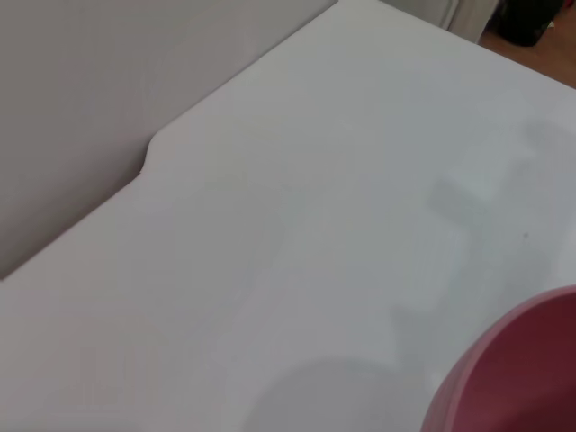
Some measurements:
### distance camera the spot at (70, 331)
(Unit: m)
0.335 m

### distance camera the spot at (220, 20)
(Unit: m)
0.468 m

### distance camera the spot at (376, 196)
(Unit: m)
0.451 m

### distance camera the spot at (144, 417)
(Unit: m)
0.306 m

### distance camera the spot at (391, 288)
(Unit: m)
0.389 m

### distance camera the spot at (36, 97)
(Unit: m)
0.337 m

